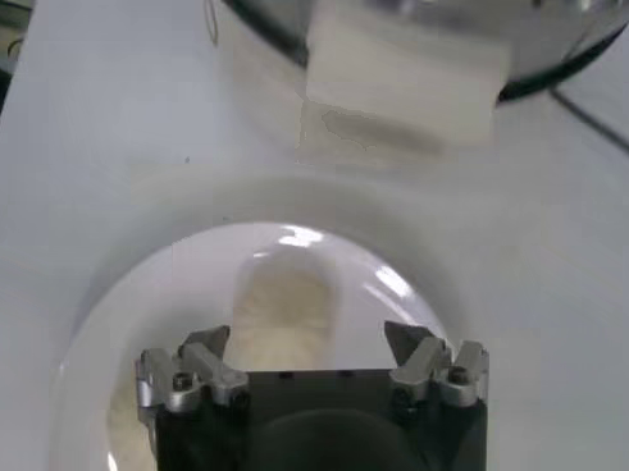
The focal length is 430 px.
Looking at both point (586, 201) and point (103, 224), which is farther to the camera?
point (586, 201)

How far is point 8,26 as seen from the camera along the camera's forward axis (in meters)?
0.952

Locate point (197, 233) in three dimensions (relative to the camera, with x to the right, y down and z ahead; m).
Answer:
(-0.087, -0.001, 0.314)

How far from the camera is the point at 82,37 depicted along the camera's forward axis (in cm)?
34.9

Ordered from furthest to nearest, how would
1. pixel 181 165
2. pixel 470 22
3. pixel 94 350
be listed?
pixel 181 165, pixel 94 350, pixel 470 22

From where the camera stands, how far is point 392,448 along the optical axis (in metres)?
0.117

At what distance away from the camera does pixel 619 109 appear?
1.368ft

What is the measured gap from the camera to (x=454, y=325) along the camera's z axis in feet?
1.182

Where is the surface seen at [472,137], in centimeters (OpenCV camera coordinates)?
(6.8, -4.2, 18.6)

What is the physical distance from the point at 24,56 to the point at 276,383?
1.157ft

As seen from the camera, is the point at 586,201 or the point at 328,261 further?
the point at 586,201

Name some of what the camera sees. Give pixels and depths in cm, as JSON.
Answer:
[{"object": "blurred bun", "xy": [285, 309], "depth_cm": 33.5}, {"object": "plate", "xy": [142, 309], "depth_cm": 31.0}]

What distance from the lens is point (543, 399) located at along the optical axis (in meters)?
0.362

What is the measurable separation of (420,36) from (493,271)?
0.826ft

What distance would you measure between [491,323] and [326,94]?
0.271 metres

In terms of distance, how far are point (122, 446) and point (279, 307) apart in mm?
152

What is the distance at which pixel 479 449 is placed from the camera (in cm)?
13.3

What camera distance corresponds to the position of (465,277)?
369 mm
